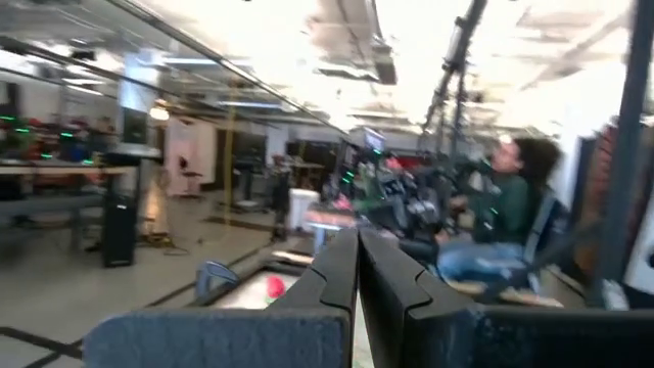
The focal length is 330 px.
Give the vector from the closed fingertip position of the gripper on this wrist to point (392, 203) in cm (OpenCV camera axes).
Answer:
(10.8, 1.3, 50.7)

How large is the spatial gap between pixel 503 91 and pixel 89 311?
522.7cm

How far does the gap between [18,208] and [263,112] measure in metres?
3.313

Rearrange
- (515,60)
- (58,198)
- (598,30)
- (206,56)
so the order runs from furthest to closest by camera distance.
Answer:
(206,56) → (515,60) → (598,30) → (58,198)

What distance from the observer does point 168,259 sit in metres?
3.268

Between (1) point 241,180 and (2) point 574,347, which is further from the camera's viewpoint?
(1) point 241,180

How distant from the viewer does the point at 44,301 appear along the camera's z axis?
2222mm

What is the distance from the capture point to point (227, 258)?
3.518 meters

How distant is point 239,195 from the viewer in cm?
534.7

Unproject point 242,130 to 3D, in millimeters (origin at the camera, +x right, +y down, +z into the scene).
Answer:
(-1388, -910, 5323)

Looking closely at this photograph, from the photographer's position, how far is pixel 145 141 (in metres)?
4.054

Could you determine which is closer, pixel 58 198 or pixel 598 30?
pixel 58 198

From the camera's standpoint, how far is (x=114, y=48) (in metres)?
4.659

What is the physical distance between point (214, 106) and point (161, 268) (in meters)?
3.000

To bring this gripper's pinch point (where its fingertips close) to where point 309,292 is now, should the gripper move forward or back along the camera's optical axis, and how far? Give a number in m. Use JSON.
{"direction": "back", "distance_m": 0.046}

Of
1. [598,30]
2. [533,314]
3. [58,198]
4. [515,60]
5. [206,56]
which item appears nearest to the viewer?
[533,314]

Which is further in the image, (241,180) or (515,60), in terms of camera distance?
(241,180)

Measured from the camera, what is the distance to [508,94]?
4672mm

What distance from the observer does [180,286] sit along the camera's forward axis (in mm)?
2696

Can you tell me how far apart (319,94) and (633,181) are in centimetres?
489.3

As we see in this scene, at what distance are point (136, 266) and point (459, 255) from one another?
276.7cm

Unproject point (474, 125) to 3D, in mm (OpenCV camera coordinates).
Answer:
(2117, -897, 4796)

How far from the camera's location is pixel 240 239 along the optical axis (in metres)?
4.215

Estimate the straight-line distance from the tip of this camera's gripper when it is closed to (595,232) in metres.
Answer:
0.762

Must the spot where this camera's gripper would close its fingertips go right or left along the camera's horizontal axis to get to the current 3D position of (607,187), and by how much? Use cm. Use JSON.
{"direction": "right", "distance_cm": 54.1}

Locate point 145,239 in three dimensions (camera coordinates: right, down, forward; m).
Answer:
(-2.104, 0.605, 3.774)

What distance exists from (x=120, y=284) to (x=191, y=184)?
9.016 feet
